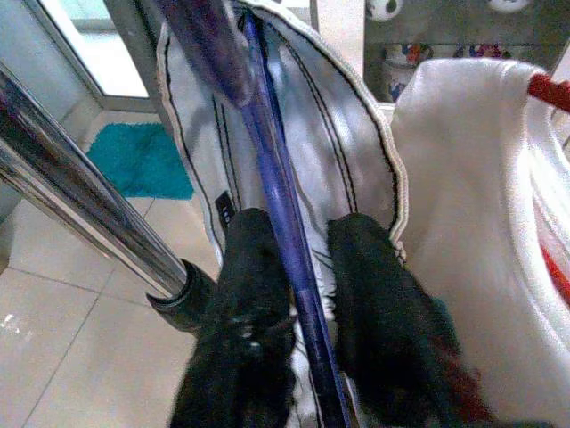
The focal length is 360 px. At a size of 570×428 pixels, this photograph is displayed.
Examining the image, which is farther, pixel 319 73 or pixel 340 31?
pixel 340 31

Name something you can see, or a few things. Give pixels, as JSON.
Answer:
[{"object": "purple hanger", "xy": [272, 169]}]

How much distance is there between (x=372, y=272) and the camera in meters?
0.07

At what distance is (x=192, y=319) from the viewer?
19.8 centimetres

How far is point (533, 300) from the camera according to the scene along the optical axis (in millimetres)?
165

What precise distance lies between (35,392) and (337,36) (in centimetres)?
106.7

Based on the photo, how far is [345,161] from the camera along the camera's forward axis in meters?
0.11

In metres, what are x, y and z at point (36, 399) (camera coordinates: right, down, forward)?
(-0.617, 0.470, 0.896)

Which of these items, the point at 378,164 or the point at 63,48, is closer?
the point at 378,164

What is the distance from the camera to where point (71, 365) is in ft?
3.04

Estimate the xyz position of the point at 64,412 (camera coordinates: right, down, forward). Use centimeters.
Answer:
(-53.0, 48.8, 86.9)

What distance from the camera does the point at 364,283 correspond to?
2.67 inches

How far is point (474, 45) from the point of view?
0.56 metres

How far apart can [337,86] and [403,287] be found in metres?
0.07

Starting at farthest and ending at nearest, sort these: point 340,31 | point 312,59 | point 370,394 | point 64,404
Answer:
point 64,404 > point 340,31 > point 312,59 > point 370,394

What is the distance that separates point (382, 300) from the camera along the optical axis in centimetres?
6.3

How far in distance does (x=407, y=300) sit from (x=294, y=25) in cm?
8.0

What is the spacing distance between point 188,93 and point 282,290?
3.43 inches
